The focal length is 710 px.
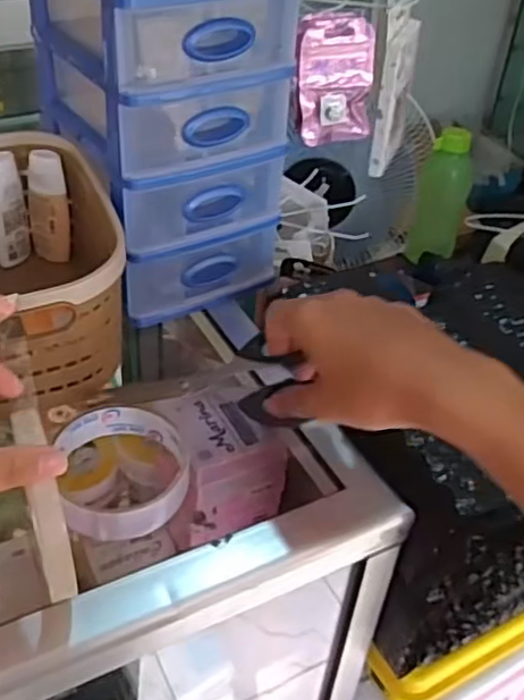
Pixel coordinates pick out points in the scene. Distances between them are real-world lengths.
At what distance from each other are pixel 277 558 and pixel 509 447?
0.148 metres

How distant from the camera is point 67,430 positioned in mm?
423

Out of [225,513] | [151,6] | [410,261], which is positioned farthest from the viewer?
[410,261]

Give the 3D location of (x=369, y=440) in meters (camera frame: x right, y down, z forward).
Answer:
(0.064, 0.054, 0.449)

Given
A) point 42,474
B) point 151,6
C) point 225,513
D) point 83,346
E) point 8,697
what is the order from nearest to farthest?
1. point 42,474
2. point 8,697
3. point 151,6
4. point 83,346
5. point 225,513

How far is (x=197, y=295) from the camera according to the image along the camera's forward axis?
545 mm

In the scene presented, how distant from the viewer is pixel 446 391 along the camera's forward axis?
0.331m

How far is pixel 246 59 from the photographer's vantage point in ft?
1.484

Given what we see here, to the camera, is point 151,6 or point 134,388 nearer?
point 151,6

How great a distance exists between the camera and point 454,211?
100.2 cm

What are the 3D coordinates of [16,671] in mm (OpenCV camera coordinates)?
(-119, 154, 343)

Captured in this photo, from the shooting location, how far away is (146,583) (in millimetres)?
374

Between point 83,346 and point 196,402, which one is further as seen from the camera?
point 196,402

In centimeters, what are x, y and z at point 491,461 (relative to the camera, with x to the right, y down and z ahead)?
(9.7, 4.7, 32.2)

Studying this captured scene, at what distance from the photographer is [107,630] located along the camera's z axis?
35.8 centimetres

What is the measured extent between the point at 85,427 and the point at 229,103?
0.762 ft

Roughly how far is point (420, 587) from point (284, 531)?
0.098 m

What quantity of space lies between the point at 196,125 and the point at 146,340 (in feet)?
1.101

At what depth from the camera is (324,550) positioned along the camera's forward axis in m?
0.412

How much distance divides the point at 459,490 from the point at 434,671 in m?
0.193

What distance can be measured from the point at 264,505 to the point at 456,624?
157 millimetres

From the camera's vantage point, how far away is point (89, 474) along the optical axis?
0.648m

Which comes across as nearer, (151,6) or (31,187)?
(151,6)
